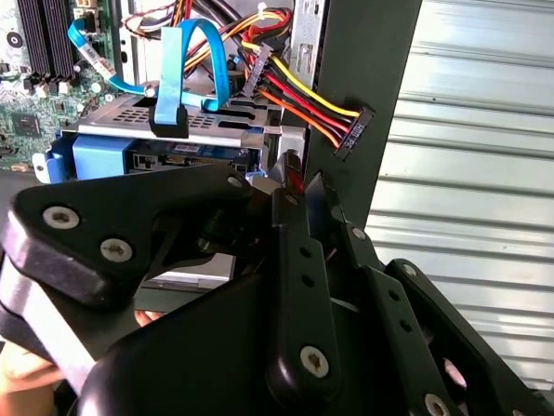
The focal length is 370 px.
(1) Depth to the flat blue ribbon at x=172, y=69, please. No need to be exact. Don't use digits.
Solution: Fourteen centimetres.
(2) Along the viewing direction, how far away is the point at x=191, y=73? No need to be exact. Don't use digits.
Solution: Twenty-eight centimetres.
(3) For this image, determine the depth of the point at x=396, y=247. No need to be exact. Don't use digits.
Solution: Forty-one centimetres.
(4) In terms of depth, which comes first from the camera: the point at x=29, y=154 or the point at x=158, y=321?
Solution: The point at x=158, y=321.
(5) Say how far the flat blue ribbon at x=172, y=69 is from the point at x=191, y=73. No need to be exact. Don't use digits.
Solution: Sixteen centimetres.
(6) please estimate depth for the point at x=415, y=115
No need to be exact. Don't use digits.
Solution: Thirty-four centimetres.
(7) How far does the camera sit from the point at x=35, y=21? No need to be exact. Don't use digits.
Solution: Twenty-eight centimetres.
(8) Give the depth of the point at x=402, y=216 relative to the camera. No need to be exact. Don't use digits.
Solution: Thirty-nine centimetres.
